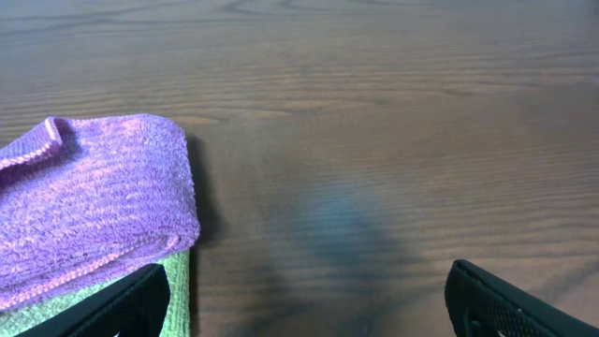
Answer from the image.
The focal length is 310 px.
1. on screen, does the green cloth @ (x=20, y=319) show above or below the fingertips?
below
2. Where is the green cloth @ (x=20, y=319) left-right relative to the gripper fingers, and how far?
left by 14.9cm
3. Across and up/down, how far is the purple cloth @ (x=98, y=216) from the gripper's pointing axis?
left by 11.0cm / down by 2.3cm
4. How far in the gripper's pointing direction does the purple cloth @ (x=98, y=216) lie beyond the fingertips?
6.4cm
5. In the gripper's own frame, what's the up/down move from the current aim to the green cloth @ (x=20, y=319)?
down by 7.1cm
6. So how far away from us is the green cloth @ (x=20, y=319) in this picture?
16.1cm
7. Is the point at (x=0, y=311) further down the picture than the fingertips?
yes
